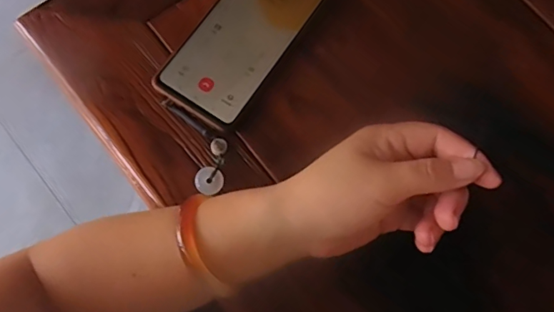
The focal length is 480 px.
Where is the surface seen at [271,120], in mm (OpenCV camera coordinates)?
(-5, -28, 381)

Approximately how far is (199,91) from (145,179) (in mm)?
81

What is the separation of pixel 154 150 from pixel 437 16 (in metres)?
0.262

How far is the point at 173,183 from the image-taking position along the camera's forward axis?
36.2 centimetres

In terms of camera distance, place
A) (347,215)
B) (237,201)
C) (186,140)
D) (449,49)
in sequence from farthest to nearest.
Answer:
(449,49), (186,140), (237,201), (347,215)

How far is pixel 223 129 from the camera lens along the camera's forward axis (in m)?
0.369

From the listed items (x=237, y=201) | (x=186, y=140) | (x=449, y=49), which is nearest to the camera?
(x=237, y=201)

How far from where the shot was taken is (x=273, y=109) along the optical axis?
38.2 centimetres

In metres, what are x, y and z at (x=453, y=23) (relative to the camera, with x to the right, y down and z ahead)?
(0.146, -0.111, 0.419)

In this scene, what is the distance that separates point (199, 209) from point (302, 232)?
70 mm

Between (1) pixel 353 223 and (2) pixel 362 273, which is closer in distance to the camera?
(1) pixel 353 223

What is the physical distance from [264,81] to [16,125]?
3.051 feet

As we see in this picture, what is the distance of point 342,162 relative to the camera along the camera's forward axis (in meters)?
0.280

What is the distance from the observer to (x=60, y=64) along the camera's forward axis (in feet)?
1.248

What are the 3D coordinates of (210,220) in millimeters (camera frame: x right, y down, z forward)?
(-42, 40, 297)

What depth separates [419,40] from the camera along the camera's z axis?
16.37 inches

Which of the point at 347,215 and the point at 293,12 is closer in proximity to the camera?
the point at 347,215

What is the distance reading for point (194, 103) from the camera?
37.2 cm

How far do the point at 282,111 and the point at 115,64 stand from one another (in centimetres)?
14.0

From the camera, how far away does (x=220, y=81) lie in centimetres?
37.8

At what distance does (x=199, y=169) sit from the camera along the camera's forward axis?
36.6 cm

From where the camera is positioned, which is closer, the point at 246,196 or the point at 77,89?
the point at 246,196

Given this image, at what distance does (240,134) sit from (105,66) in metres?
0.123
